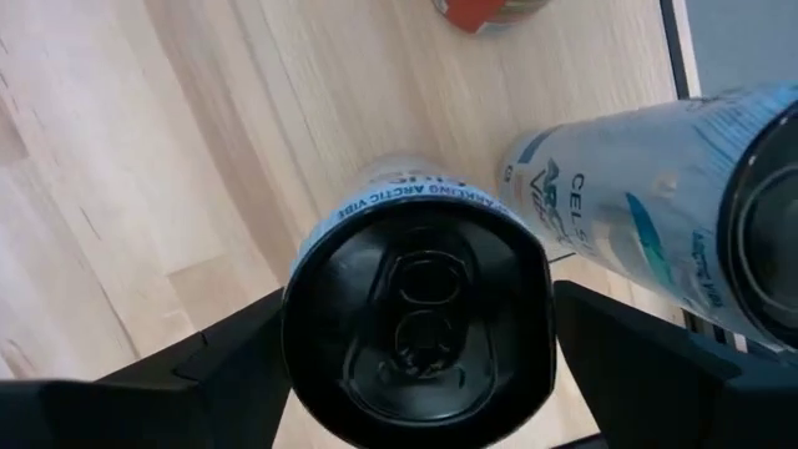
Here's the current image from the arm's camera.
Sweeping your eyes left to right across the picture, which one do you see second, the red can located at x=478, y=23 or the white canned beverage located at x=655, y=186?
the white canned beverage
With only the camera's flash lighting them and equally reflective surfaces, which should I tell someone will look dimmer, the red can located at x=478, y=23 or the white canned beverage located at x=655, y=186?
the red can
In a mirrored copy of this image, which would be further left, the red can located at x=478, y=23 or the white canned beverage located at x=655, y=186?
the white canned beverage
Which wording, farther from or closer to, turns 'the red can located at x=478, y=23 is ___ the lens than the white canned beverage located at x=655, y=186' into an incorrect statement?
closer to
